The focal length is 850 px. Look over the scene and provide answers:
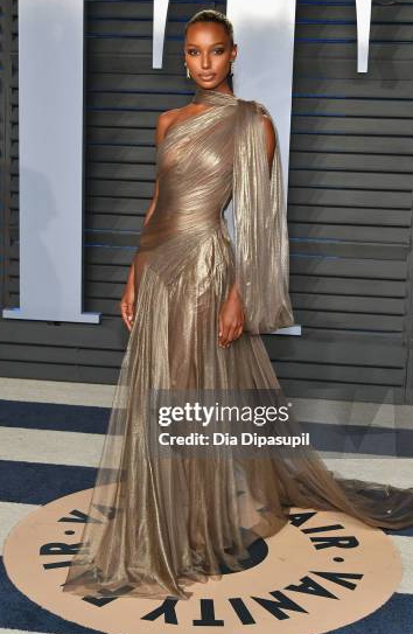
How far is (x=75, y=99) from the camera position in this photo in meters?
4.88

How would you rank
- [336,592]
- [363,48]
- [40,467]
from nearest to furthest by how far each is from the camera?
1. [336,592]
2. [40,467]
3. [363,48]

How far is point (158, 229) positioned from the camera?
2955 mm

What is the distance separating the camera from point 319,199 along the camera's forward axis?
16.2 feet

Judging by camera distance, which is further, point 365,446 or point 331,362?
point 331,362

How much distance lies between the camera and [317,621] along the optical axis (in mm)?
2559

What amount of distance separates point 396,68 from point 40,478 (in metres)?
2.97

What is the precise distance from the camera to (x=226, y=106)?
2.87 metres

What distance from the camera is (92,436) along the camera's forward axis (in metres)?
4.22

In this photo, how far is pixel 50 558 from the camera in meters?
2.93

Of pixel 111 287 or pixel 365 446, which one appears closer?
pixel 365 446

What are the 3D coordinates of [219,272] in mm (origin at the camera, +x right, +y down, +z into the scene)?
(46, -152, 2924)

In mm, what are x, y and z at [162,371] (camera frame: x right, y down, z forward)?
(-148, 186, 2887)

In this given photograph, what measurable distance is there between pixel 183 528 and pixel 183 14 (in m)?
3.22

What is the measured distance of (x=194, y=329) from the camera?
9.55 ft

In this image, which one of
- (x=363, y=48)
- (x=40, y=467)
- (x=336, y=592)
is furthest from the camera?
(x=363, y=48)

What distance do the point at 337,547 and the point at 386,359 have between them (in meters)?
2.07

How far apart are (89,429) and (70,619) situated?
1.82 m

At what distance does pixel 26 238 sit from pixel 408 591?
3.13 metres

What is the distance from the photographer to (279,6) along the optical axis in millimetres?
4633

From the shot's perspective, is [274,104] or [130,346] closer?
[130,346]

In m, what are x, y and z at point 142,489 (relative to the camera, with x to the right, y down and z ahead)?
(-0.21, 0.57, 2.82)

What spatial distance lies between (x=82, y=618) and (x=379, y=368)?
288 centimetres
